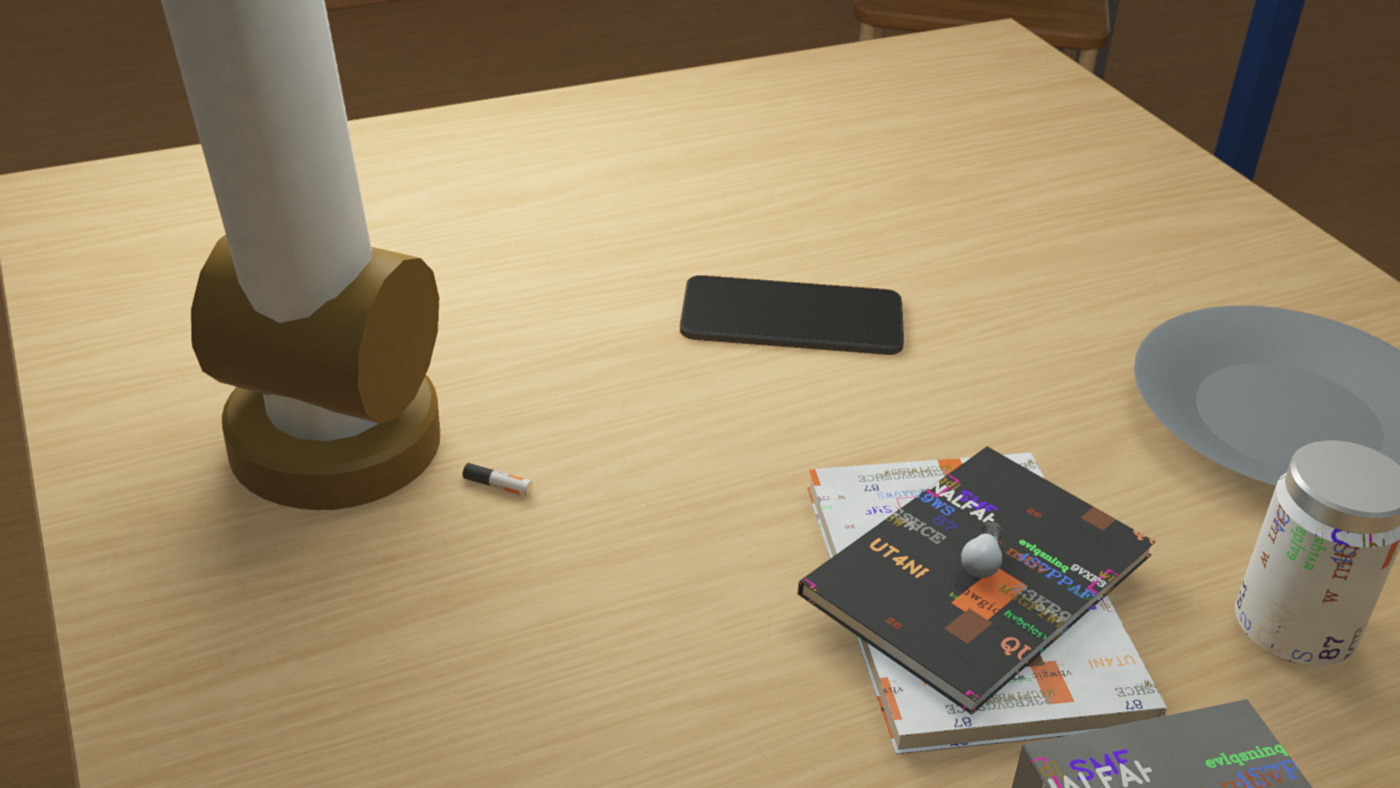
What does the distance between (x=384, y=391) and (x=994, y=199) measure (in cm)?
58.9

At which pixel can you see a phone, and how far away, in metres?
(792,314), 1.089 metres

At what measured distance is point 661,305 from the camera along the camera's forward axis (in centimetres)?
110.7

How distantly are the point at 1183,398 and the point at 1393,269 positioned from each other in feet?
6.89

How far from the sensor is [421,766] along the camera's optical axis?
761mm

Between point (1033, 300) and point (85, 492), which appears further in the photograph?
point (1033, 300)

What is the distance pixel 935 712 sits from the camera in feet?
2.57

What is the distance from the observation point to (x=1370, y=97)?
347.6cm

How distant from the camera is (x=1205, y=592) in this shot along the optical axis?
885mm

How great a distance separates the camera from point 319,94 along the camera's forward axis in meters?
0.77

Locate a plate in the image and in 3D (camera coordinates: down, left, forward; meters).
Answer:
(1269, 385), at (-0.006, -0.397, 1.049)

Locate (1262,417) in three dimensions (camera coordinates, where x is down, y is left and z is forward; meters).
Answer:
(0.016, -0.381, 1.019)

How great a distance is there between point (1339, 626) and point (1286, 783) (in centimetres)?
16.3

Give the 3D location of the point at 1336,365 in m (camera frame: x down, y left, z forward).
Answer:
(-0.020, -0.449, 1.063)

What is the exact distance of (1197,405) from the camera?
3.368 ft

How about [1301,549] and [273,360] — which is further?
[273,360]

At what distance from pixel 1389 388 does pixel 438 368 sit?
25.80 inches

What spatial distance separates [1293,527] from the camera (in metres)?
0.80

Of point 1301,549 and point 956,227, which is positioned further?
point 956,227
